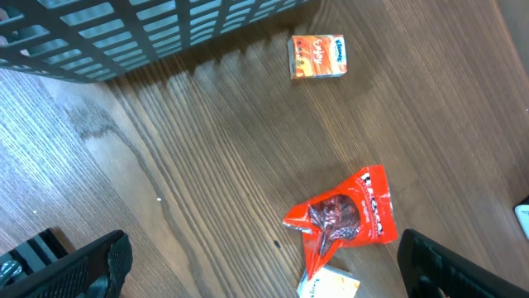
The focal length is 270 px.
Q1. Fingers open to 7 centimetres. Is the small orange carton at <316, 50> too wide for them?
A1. no

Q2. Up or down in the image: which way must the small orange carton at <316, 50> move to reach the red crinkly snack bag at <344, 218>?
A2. down

